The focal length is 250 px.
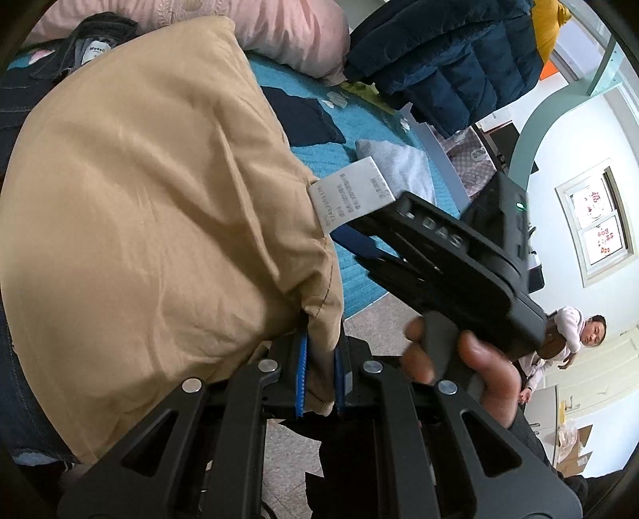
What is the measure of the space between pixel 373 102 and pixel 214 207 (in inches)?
34.12

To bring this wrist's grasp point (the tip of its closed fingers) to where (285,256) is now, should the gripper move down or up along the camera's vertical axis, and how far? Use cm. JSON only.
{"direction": "up", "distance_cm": 3.5}

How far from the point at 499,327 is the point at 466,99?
0.791 metres

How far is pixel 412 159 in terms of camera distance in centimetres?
51.0

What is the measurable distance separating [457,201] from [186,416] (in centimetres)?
111.0

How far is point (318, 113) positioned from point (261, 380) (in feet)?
1.625

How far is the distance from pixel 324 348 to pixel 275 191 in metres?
0.071

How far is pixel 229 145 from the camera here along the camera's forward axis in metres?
0.103

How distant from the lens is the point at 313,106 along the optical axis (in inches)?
17.24

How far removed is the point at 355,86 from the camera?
26.00 inches

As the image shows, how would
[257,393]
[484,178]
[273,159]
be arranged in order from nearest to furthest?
[257,393]
[273,159]
[484,178]

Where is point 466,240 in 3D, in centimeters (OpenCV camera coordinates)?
(6.1, -0.6, 8.8)

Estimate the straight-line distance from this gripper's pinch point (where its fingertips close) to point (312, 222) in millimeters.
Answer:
53

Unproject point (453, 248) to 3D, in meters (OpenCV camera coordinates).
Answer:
(0.051, -0.003, 0.084)

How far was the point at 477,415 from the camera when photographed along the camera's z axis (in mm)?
49

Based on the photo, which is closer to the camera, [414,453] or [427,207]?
[414,453]

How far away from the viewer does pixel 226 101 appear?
0.098m

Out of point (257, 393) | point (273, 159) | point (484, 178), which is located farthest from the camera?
point (484, 178)

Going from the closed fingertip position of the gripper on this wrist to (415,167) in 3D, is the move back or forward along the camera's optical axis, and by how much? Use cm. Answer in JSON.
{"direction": "forward", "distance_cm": 37.8}

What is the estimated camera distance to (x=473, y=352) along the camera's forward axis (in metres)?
0.093

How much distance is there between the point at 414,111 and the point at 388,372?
97.5 centimetres

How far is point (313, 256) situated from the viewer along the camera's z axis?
4.25 inches

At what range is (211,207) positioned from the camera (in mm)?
104

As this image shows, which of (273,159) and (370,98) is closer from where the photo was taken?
(273,159)

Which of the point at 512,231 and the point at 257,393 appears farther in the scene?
the point at 512,231

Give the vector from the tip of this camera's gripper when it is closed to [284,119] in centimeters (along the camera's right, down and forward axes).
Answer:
(-5.7, -26.3, 23.2)

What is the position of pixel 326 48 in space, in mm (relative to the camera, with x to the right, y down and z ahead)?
(18, -452, 393)
